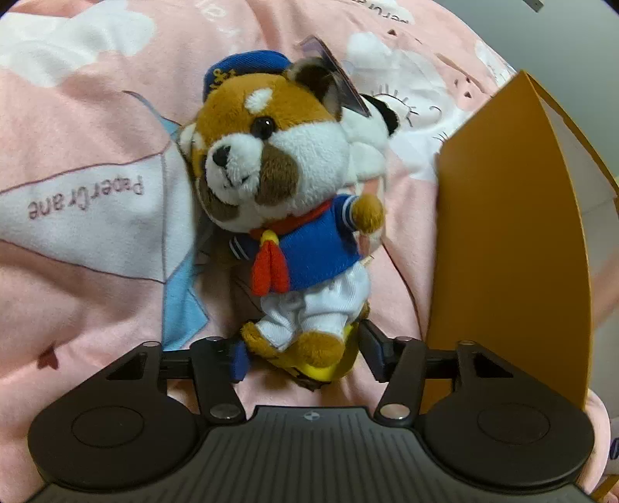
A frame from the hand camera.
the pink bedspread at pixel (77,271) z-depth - 2.9 in
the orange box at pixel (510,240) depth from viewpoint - 5.1 in
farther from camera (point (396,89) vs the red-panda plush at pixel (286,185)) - point (396,89)
